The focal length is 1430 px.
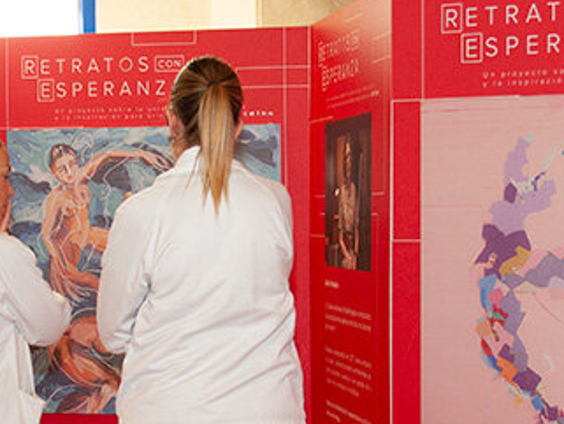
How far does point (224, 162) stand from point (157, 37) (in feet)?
7.45

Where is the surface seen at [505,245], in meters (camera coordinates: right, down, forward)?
(0.61, 0.09, 3.88)

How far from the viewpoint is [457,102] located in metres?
3.97

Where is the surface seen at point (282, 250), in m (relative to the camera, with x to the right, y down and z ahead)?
(0.00, 0.09, 3.21)

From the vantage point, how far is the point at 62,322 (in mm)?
3557

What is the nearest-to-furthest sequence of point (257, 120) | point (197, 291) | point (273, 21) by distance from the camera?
point (197, 291) → point (257, 120) → point (273, 21)

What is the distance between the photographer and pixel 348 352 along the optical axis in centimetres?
457

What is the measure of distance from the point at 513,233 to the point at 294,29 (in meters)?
1.57

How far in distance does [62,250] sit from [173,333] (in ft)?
7.50

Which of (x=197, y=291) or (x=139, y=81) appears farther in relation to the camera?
(x=139, y=81)

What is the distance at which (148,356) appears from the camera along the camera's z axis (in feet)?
10.3

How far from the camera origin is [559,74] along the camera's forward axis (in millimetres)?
3835

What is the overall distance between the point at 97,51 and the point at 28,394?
214cm

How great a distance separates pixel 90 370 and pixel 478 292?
6.18ft

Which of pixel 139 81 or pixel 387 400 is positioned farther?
pixel 139 81

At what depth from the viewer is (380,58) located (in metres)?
4.23

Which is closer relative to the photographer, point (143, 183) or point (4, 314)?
point (4, 314)

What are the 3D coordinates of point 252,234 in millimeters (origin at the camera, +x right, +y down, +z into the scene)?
(-64, 50, 3140)

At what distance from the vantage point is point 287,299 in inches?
126

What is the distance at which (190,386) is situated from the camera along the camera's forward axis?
307cm

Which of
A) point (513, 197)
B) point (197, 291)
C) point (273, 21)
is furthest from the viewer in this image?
point (273, 21)

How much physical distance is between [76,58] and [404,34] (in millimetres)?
1686

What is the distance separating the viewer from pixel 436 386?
397 centimetres
